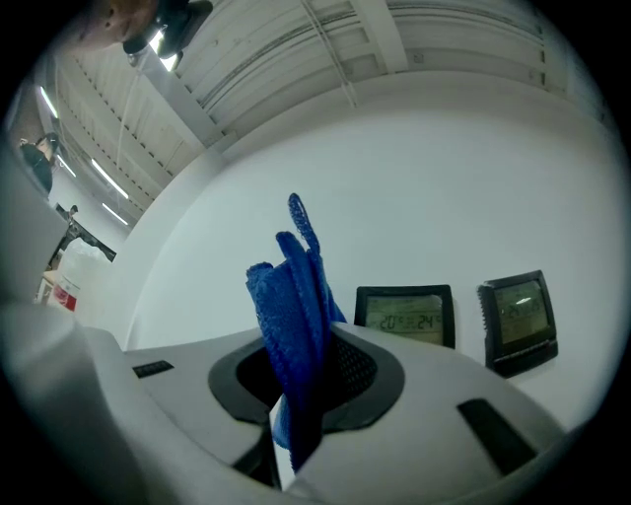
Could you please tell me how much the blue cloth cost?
I'm sorry, but the price of the blue cloth can't be told from the photo.

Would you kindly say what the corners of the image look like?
Dark, from fisheye vignetting.

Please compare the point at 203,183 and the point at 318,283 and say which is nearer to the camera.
point at 318,283

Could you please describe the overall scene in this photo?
A fisheye view looks past pale gripper-like parts toward a plain white wall, with a folded blue cloth standing upright in the middle. Two dark-framed digital displays are to the right of the cloth. Above is a white industrial-style ceiling with beams and strip lights.

